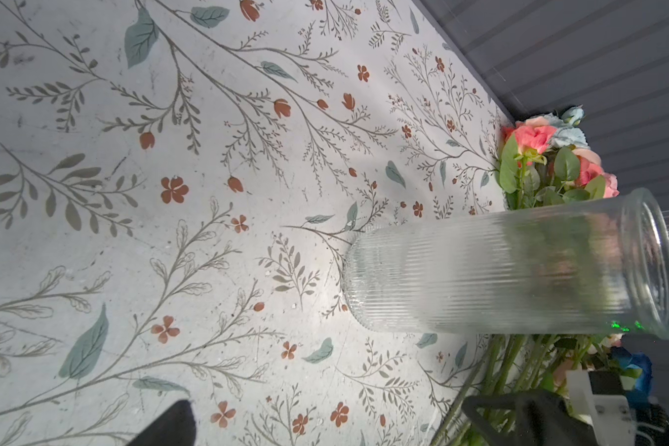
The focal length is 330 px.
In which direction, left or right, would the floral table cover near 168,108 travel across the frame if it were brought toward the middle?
Right
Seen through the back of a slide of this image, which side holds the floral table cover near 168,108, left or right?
Right
